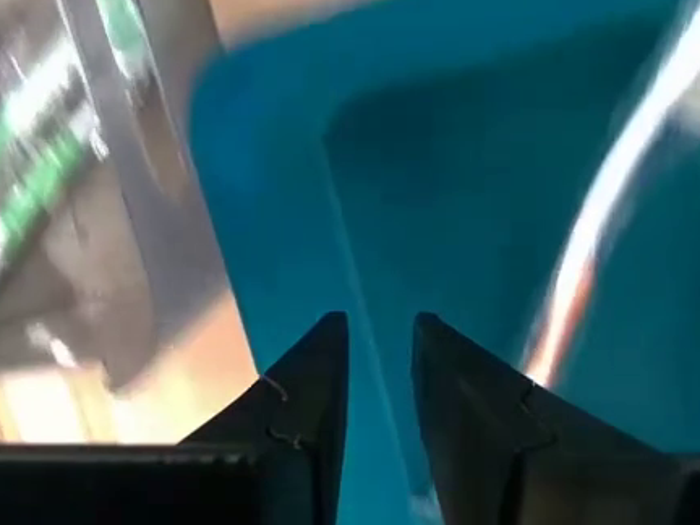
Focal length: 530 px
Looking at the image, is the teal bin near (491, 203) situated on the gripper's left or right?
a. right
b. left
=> a. right
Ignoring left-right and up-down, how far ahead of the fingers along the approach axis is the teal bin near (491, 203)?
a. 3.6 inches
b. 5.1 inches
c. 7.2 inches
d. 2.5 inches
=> d. 2.5 inches
